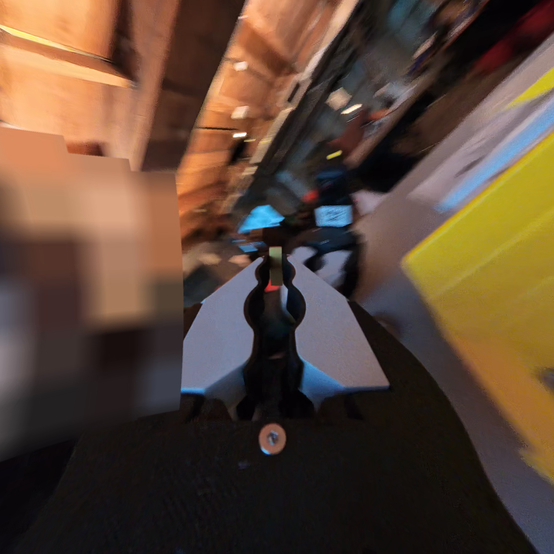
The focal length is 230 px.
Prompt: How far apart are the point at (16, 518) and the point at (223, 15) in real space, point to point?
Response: That's roughly 3962 millimetres.

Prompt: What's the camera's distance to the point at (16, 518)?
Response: Roughly 226 millimetres.

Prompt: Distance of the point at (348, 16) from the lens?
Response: Estimated at 4852 millimetres.

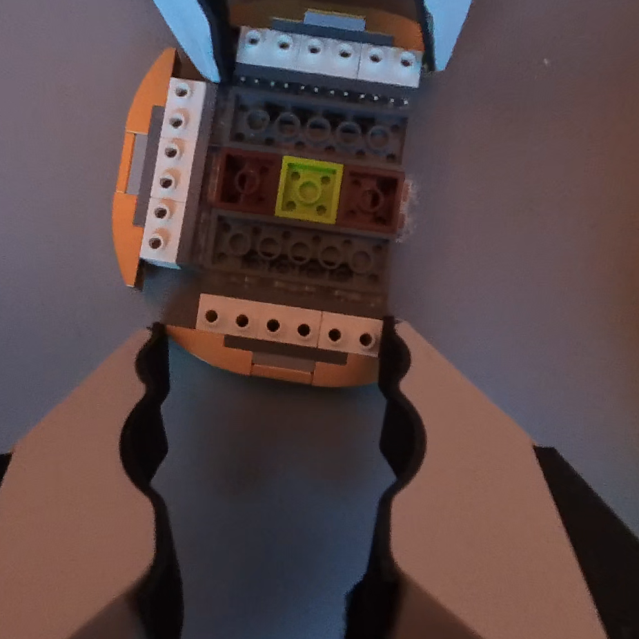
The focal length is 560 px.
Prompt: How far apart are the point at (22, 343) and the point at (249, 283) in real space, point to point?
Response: That's roughly 67 millimetres.

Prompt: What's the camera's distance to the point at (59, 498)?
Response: Roughly 78 millimetres.

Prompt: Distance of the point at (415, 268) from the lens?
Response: Estimated at 160 millimetres.

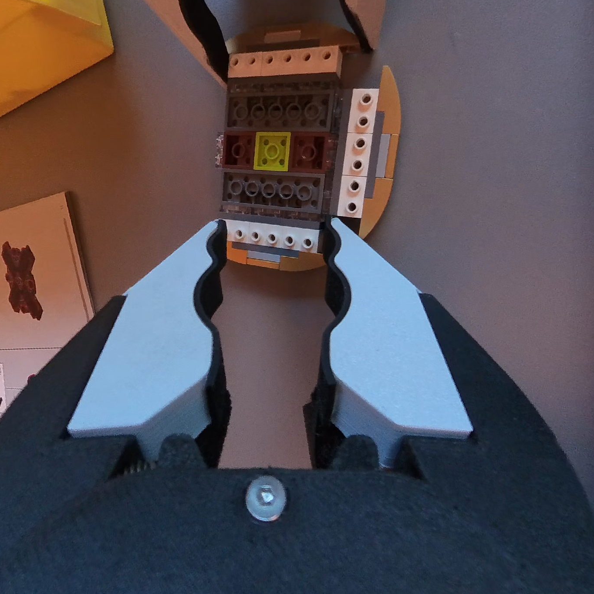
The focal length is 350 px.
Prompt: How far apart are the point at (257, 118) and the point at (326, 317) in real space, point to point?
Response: That's roughly 93 millimetres.

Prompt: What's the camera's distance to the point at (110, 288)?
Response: Roughly 205 millimetres.

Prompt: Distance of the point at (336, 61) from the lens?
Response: Estimated at 125 millimetres.

